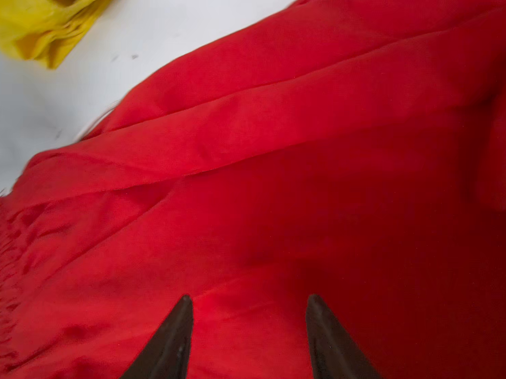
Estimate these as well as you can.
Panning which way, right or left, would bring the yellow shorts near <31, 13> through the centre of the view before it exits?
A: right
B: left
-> B: left
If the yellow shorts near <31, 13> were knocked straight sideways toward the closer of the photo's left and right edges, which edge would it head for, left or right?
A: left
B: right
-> A: left
